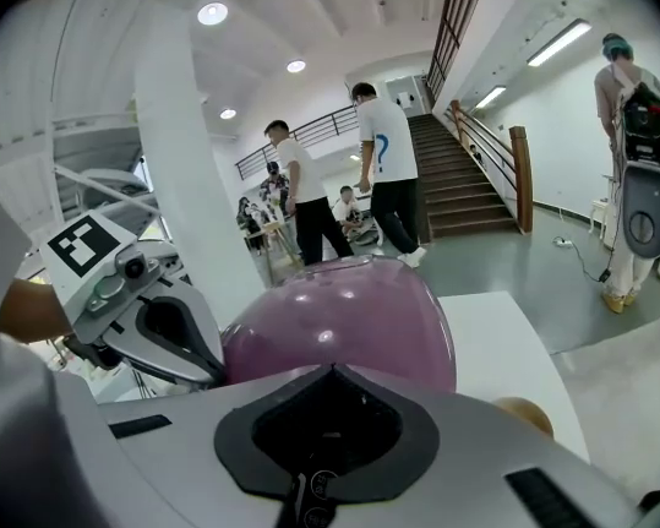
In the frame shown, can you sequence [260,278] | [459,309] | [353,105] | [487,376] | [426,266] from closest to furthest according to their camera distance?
[487,376] → [459,309] → [260,278] → [426,266] → [353,105]

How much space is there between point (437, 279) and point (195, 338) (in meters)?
1.729

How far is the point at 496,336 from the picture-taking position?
0.307 m

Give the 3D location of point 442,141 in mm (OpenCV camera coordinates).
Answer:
(2504, -2795, 3378)

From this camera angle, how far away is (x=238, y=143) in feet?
20.849

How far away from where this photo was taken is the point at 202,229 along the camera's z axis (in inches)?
28.34

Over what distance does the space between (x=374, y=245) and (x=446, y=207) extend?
1.251 m

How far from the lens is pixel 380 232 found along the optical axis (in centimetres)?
263.9

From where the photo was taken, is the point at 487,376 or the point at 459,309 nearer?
the point at 487,376

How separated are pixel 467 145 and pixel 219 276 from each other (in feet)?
15.218

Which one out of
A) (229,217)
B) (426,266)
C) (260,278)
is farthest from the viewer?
(426,266)

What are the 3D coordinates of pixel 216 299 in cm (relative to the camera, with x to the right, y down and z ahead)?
(-53.8, 16.2, 78.4)

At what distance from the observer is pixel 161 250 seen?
75.6 cm

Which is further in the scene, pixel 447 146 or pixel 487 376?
pixel 447 146

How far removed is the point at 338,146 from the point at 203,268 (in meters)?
6.518

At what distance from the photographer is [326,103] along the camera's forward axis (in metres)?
5.304

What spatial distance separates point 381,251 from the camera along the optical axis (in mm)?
2458

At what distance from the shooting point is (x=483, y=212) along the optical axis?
6.924ft

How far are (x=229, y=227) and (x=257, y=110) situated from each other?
7.766 m

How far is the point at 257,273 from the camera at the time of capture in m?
0.960

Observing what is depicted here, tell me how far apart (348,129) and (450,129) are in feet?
10.921

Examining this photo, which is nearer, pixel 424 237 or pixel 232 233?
pixel 232 233

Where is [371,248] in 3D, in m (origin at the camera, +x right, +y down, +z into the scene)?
(0.611, -0.237, 2.676)
